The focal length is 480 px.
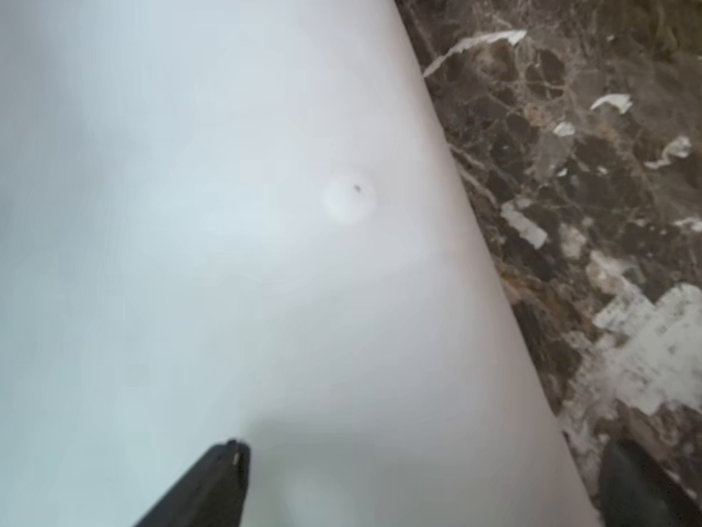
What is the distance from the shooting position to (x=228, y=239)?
12.1 cm

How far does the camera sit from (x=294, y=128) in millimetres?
118

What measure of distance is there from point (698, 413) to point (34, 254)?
187mm

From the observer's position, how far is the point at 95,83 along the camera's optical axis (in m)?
0.141

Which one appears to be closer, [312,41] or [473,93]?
[312,41]

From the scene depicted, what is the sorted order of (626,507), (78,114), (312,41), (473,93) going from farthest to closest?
(473,93) > (78,114) > (312,41) > (626,507)

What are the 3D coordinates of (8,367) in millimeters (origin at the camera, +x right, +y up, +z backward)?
(-87, -24, -140)

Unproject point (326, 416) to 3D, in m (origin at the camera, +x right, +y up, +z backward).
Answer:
(-0.005, -0.033, -0.119)

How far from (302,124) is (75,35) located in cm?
8.1

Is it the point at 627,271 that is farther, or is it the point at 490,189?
the point at 490,189

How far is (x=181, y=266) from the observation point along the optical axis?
125 millimetres

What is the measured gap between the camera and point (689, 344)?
0.129 metres

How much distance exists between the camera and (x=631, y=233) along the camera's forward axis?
140 millimetres

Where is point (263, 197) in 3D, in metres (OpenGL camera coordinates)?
(-0.021, 0.016, -0.119)

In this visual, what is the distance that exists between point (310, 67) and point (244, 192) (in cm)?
3.4

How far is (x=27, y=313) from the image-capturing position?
14.1cm

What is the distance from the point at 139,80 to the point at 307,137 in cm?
5.2

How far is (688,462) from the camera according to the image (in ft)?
0.408

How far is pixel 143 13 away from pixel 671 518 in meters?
0.160

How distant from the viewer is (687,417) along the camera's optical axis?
0.126 meters

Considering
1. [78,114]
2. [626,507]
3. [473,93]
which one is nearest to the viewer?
[626,507]

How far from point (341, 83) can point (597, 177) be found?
90mm
